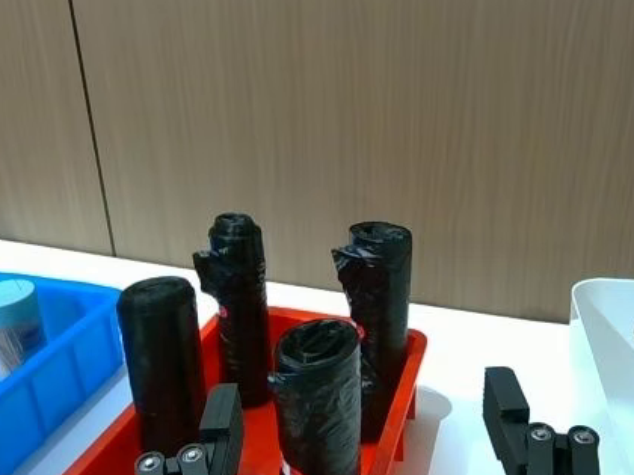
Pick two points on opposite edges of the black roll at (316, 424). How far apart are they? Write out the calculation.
Physical size ~ 4.2 cm
Endpoints: (278, 424), (360, 424)
Size in the image = 360 - 278 = 82 px
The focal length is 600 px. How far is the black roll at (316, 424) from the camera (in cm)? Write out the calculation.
Distance = focal length * physical size / size in the image = 600 * 4.2 / 82 = 30.7 cm
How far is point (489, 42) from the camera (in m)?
0.536
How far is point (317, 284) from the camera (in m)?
0.692
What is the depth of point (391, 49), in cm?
56.6
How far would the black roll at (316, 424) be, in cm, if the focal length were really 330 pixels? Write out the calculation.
Distance = focal length * physical size / size in the image = 330 * 4.2 / 82 = 16.9 cm
